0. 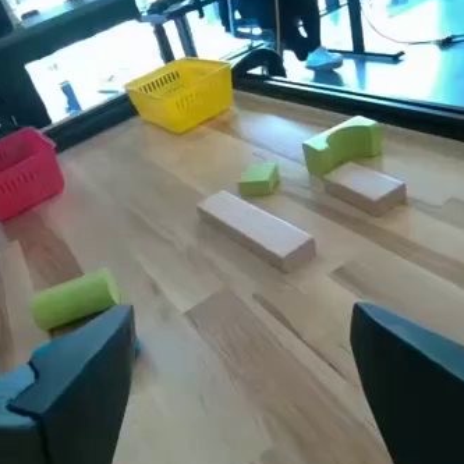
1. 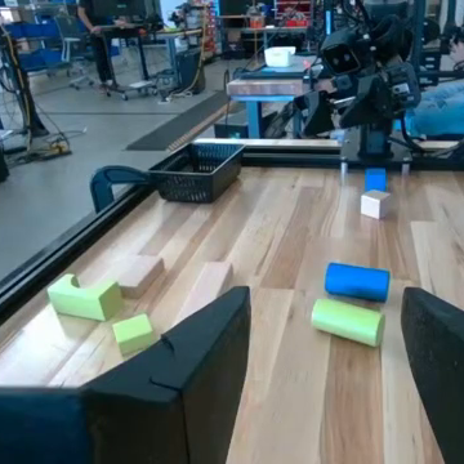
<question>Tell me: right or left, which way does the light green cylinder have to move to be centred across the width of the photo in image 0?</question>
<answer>Right.</answer>
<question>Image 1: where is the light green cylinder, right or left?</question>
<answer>Right.</answer>
